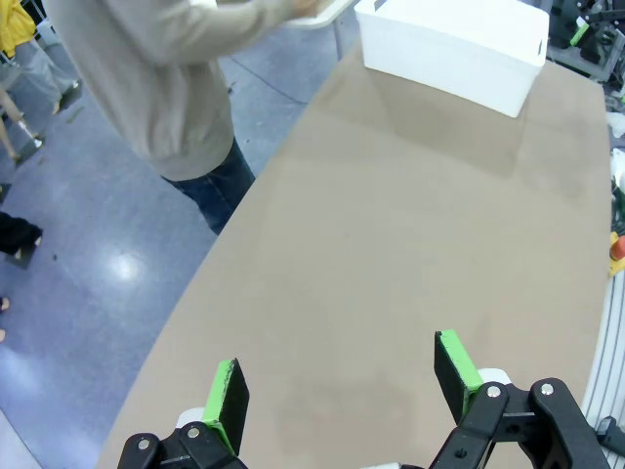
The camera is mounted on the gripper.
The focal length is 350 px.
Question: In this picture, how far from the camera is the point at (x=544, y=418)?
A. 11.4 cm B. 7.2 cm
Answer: B

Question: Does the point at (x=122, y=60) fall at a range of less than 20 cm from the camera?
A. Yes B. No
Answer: B

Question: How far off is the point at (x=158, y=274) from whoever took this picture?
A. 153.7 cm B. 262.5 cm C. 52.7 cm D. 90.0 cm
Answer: A

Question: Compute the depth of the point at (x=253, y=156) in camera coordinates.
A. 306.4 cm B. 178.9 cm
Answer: B

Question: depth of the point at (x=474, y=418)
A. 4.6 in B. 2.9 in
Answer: B

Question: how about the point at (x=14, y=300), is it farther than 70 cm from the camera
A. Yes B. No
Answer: A

